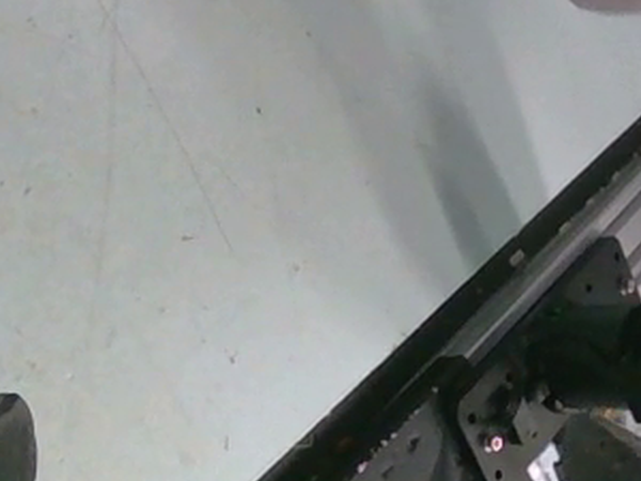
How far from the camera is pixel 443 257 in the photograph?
0.527 m

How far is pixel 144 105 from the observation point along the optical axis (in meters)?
0.410

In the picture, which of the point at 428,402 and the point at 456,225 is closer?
the point at 428,402

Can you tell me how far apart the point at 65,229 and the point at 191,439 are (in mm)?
108

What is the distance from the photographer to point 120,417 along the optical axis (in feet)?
1.264

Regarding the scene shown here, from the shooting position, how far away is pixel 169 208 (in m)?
0.413

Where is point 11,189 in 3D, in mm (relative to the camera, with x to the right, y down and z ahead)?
(-123, -20, 366)

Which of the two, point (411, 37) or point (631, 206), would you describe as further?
point (631, 206)

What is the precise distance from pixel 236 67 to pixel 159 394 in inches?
6.28

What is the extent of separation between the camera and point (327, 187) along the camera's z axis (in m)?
0.475

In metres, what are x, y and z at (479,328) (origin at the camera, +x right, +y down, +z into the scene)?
(0.093, 0.052, 0.537)

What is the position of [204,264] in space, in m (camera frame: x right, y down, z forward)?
(-0.054, 0.011, 0.421)

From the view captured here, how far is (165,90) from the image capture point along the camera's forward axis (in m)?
0.418

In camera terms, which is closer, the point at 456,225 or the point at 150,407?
the point at 150,407

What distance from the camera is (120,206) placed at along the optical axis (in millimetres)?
397

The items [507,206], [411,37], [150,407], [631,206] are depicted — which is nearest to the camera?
[150,407]

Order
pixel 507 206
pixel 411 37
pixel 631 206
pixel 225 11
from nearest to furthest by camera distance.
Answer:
pixel 225 11 → pixel 411 37 → pixel 507 206 → pixel 631 206

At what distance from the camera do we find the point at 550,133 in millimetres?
604

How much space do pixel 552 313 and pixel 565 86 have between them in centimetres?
15.8

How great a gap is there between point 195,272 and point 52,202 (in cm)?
7.3

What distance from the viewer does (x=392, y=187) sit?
1.655 ft

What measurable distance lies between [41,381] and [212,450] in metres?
0.089

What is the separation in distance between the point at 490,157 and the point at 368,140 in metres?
0.100
